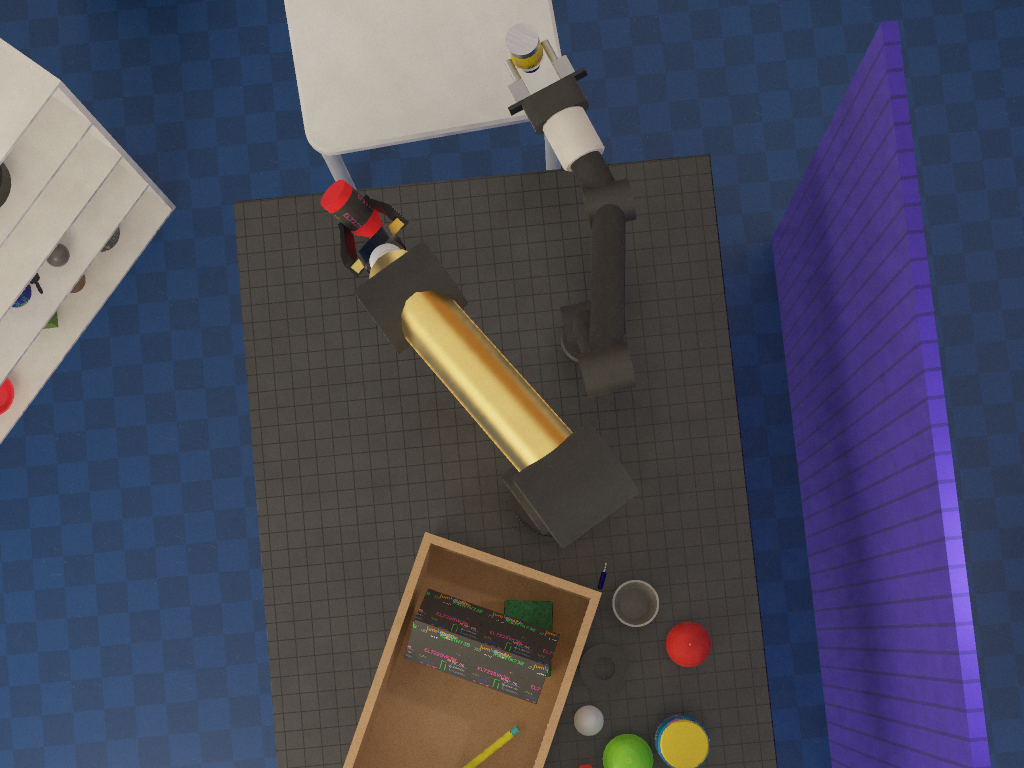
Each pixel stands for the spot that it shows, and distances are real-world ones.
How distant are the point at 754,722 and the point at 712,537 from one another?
0.270 metres

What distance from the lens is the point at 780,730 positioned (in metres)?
3.548

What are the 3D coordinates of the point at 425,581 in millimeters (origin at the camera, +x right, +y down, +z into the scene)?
(-125, 286, 2843)

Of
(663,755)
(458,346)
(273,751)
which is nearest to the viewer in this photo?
(458,346)

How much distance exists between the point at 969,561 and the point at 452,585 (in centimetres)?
117.8

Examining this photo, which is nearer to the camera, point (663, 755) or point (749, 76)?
point (663, 755)

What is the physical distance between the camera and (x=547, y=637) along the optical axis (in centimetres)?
273.2

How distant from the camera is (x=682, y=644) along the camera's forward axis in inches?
108.94

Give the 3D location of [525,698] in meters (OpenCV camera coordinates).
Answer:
(0.019, 0.437, 2.726)

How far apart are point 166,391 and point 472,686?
1.106 metres

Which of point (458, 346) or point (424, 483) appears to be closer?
point (458, 346)

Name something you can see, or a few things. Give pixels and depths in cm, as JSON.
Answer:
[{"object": "bottle", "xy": [524, 47], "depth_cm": 264.1}, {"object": "box", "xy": [481, 646], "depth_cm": 269.5}]

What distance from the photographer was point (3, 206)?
3.058m

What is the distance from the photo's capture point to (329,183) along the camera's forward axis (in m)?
3.702

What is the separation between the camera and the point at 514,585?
283.9 cm

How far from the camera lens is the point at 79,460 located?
11.967 ft

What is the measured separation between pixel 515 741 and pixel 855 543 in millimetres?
613

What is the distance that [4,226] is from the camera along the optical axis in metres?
3.054
